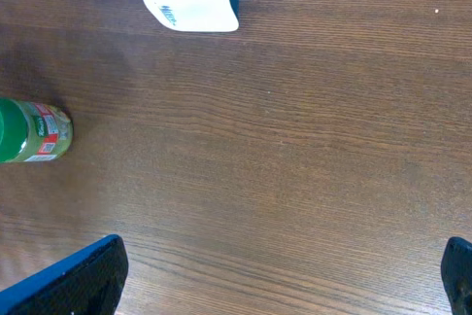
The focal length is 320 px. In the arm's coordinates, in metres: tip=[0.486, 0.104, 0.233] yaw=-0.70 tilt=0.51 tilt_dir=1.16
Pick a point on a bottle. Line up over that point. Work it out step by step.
Bottle: pixel (21, 129)
Going straight down, the gripper lands at: (317, 184)
Error right in the image ~ -0.293 m
Error up in the image ~ 0.054 m
Image right, in the arm's axes = (cos(yaw), sin(yaw)) = (cos(-0.70), sin(-0.70)) = (0.765, -0.644)
Image up, in the arm's axes = (-sin(yaw), cos(yaw)) = (0.644, 0.765)
Move = error right * image right + error up * image up = -0.293 * (0.765, -0.644) + 0.054 * (0.644, 0.765) = (-0.189, 0.230) m
New position = tip + move = (0.486, 0.104) + (-0.189, 0.230) = (0.297, 0.334) m
Length of the move = sqrt((-0.189)**2 + 0.230**2) = 0.298 m
Lined up before the move (within 0.02 m)? 0.298 >= 0.02, so no
